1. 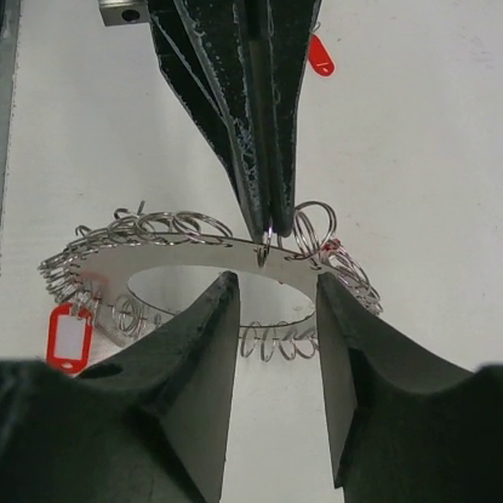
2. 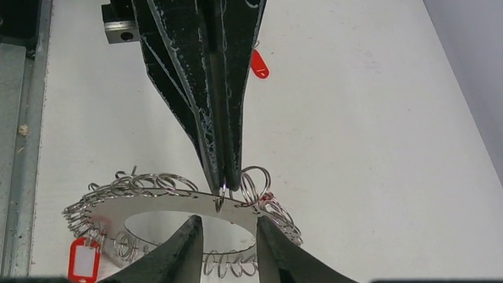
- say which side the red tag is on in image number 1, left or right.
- left
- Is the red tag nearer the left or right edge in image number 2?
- left
